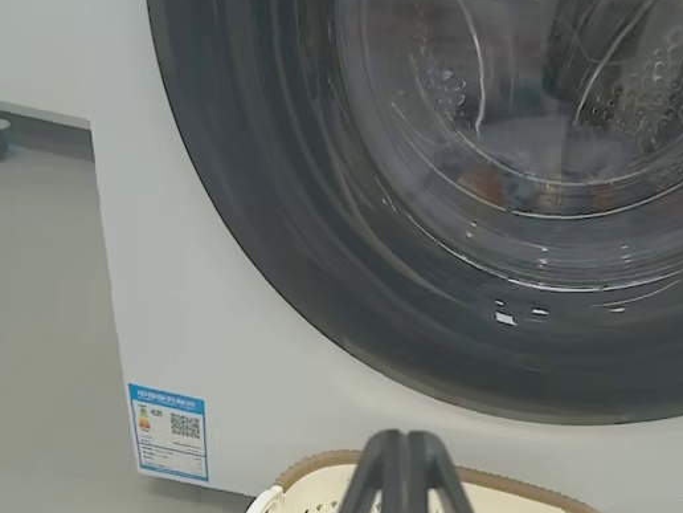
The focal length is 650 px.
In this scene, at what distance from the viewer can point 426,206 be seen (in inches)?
14.80

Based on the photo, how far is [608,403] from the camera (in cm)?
37.7

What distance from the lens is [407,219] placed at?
1.206 feet

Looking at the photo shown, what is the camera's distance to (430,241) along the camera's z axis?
37.2 centimetres

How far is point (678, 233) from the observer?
1.200ft

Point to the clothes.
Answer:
[516,172]
